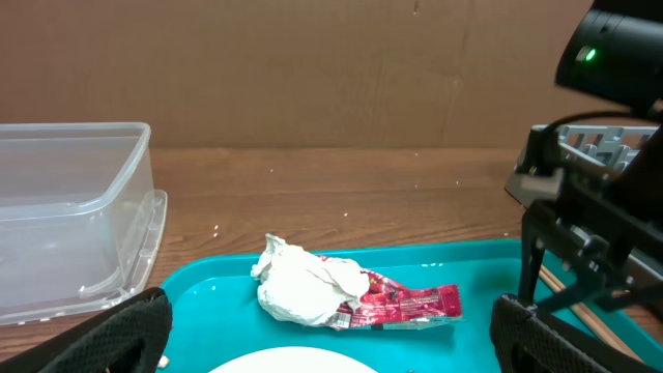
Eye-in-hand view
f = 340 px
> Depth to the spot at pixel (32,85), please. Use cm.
approximately 50.6 centimetres
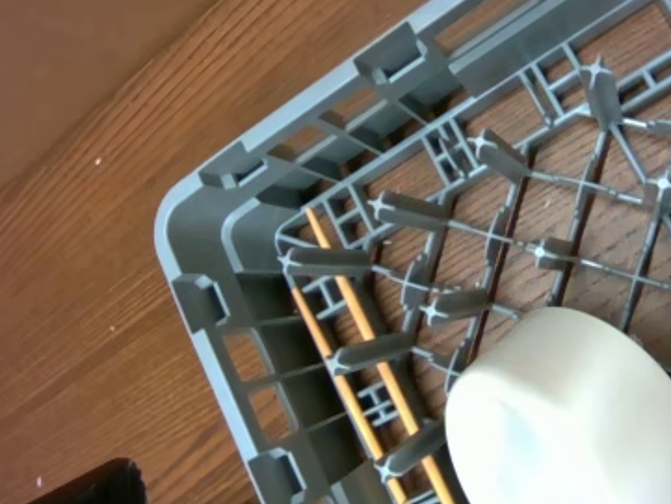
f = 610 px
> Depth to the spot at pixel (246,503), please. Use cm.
approximately 41.0 centimetres
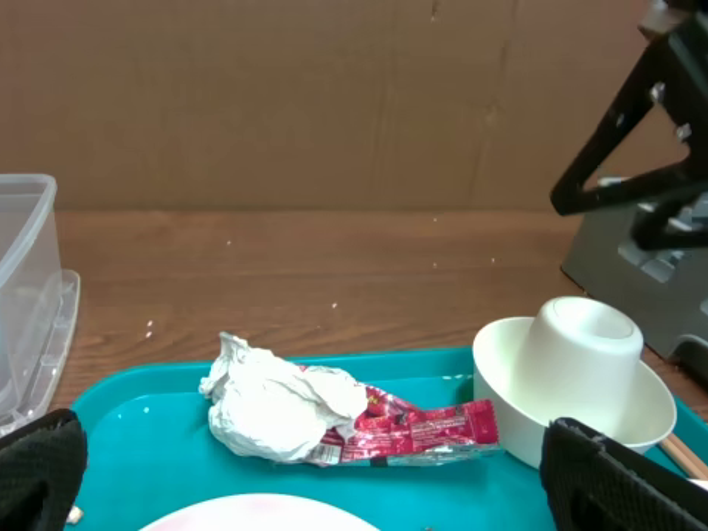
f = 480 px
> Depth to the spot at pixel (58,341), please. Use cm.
approximately 34.1 centimetres
